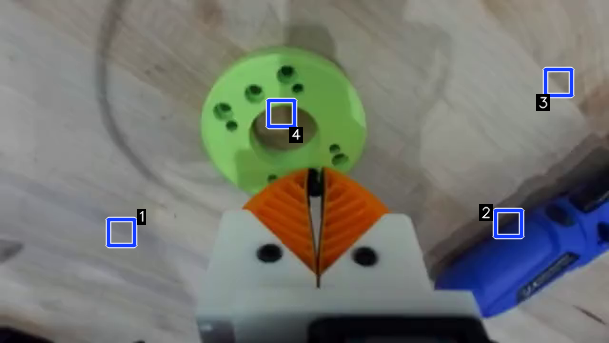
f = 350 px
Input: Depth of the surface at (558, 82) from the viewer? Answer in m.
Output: approximately 0.200 meters
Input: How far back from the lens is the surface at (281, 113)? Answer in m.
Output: approximately 0.194 meters
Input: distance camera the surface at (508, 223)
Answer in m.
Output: approximately 0.257 meters
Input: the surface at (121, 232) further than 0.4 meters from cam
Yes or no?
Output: no
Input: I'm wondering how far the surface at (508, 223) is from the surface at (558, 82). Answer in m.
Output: approximately 0.107 meters
